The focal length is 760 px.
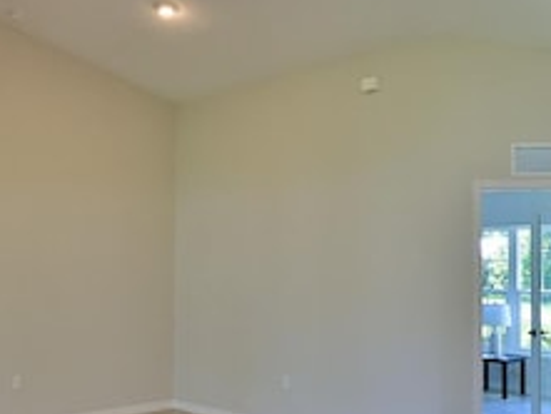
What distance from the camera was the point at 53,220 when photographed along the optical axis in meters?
6.77

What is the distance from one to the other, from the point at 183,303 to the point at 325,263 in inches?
73.2

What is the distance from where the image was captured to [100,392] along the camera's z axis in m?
7.02

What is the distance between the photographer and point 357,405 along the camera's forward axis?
613 centimetres

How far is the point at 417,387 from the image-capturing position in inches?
228

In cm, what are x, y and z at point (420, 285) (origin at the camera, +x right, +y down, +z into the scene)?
(110, 61, 588)

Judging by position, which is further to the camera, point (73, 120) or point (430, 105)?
point (73, 120)

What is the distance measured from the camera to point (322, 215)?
21.4ft

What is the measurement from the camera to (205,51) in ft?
21.5

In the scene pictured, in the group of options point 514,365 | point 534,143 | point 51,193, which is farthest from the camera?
point 514,365

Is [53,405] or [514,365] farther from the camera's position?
[514,365]

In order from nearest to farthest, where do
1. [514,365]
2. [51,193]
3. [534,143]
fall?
[534,143] < [51,193] < [514,365]

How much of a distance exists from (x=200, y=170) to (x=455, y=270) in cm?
290

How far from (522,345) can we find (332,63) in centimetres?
489

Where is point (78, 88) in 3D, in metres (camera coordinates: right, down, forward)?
(-1.83, -1.08, 7.06)

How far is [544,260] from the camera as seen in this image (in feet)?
20.8

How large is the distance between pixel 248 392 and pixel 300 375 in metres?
0.69

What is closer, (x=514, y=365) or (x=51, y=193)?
(x=51, y=193)

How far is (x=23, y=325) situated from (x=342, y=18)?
3.67 meters

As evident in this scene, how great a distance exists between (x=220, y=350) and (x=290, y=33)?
120 inches

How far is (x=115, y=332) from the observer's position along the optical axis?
7188 millimetres

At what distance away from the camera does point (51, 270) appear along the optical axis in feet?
22.0

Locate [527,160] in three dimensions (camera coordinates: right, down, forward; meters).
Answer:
(1.84, -0.33, 5.76)
